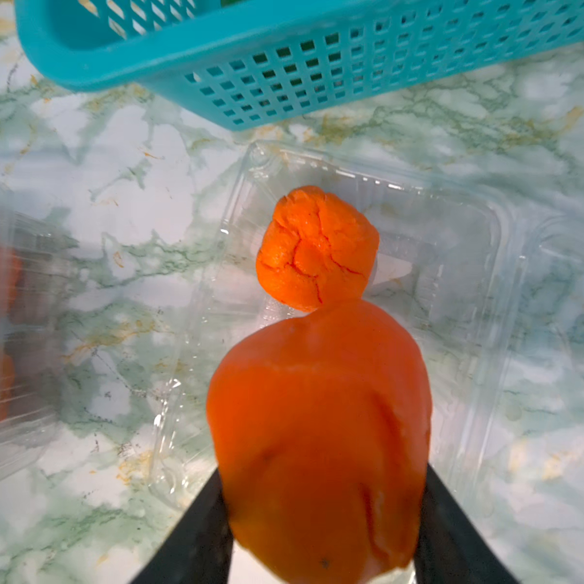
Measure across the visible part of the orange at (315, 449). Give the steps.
Physical size ≈ 5.0 cm
Edge pixels: (219, 469), (430, 426)
Apparent size = √((430 - 219)² + (469 - 426)²) = 215 px
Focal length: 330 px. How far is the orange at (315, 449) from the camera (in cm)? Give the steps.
Depth = focal length · physical size / apparent size = 330 · 5.0 / 215 = 7.7 cm
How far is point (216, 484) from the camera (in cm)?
7.9
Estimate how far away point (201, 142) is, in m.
0.228
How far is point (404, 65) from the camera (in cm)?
17.8
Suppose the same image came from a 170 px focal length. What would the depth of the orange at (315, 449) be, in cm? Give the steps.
Depth = focal length · physical size / apparent size = 170 · 5.0 / 215 = 4.0 cm
